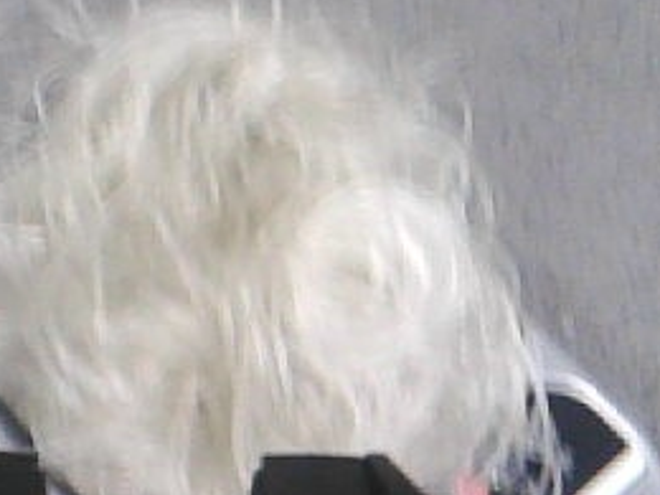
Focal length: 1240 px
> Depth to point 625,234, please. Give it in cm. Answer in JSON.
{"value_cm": 42.5}
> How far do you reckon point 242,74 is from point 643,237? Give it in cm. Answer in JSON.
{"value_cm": 18.1}
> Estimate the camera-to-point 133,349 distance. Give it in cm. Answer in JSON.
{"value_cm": 30.5}
